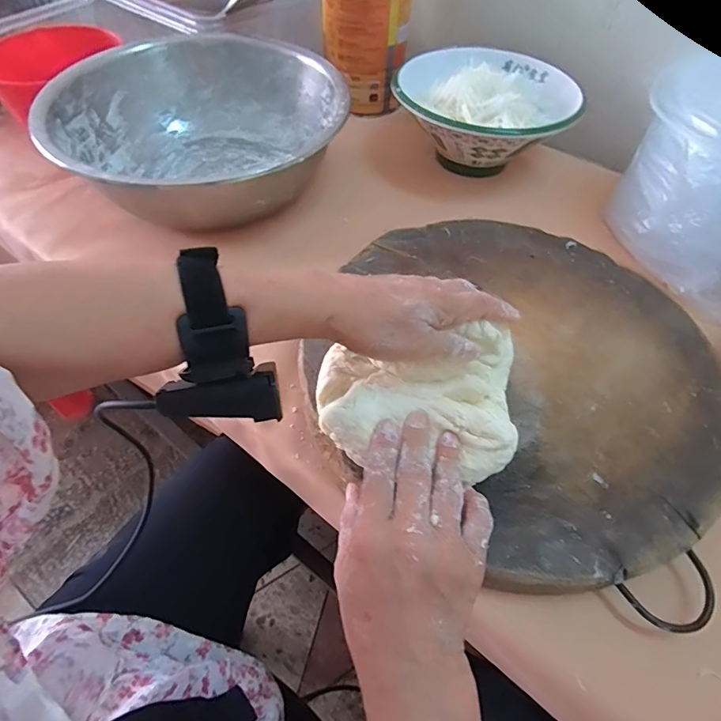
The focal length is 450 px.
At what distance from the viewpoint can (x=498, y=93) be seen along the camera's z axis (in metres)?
0.537

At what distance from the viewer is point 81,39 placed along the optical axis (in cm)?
65.3

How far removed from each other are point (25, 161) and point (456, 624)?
74.5cm

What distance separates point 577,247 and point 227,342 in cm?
38.8

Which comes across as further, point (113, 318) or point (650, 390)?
point (650, 390)

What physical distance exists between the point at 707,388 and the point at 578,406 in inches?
4.49

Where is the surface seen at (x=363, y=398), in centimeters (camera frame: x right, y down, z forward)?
(0.2, 2.6, 30.4)

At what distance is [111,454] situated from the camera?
44.24 inches

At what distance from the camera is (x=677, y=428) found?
343 millimetres

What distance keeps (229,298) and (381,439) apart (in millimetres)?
129

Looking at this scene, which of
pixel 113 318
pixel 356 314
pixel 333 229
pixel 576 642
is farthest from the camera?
pixel 333 229

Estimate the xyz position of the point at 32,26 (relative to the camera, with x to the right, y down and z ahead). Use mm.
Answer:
(-469, -477, 636)

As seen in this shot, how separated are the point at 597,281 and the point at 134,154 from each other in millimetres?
601

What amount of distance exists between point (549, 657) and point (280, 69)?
2.345 ft

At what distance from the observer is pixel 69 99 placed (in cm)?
53.2

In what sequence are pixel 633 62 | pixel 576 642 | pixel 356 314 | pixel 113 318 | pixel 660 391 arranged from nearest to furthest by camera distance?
pixel 113 318, pixel 356 314, pixel 576 642, pixel 660 391, pixel 633 62

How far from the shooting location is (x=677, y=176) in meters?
0.441

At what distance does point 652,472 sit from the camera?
32.4 cm

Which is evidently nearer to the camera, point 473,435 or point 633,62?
point 473,435

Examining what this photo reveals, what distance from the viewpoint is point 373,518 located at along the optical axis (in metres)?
0.246

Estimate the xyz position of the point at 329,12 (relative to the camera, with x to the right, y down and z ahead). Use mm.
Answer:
(-43, -482, 617)

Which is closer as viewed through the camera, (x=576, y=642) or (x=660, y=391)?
(x=576, y=642)

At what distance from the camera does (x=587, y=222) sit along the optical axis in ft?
1.907
